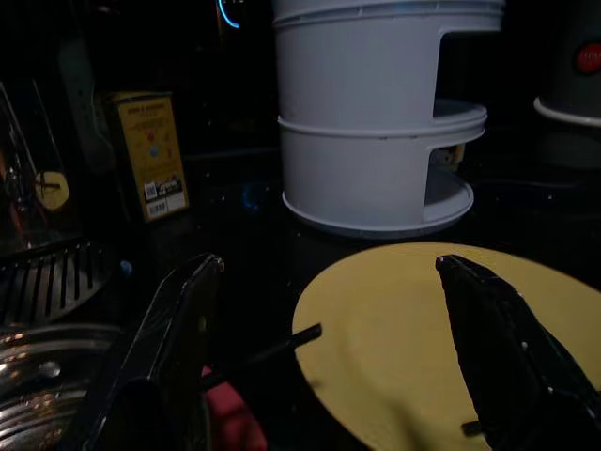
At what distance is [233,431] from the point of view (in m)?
0.178

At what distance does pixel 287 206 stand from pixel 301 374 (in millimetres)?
252

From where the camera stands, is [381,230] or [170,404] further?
[381,230]

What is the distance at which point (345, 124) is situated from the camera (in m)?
0.362

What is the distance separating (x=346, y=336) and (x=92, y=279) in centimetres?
19.9

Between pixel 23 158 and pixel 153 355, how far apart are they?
1.001 ft

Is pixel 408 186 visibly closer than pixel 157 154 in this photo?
Yes

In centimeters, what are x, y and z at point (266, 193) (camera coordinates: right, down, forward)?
(-5.2, -4.0, 53.5)

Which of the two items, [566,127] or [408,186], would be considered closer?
[408,186]

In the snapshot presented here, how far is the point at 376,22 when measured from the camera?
320 millimetres

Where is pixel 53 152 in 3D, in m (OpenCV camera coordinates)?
(-0.203, -0.056, 0.308)

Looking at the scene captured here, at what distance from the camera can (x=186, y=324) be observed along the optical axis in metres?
0.078

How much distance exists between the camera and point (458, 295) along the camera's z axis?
0.319ft

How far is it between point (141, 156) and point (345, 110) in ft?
0.770

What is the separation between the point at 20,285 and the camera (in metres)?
0.288

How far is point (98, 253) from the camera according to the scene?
0.326 meters

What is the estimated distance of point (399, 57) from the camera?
330mm

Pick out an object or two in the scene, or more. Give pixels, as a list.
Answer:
- plate (441,320)
